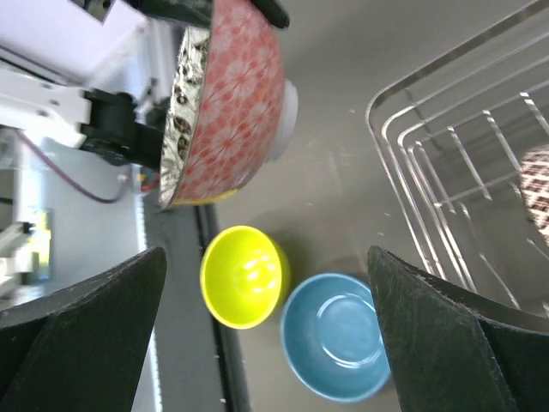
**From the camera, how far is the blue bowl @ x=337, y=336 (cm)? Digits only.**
35.1

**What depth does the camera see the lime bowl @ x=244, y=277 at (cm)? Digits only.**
41.4

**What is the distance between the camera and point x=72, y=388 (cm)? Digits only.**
7.9

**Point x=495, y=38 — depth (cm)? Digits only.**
32.1

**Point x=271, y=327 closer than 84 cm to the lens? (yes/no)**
yes

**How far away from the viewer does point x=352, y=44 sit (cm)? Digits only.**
40.7

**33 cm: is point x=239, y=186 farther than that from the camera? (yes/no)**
no

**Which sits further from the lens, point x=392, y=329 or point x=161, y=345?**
point x=161, y=345

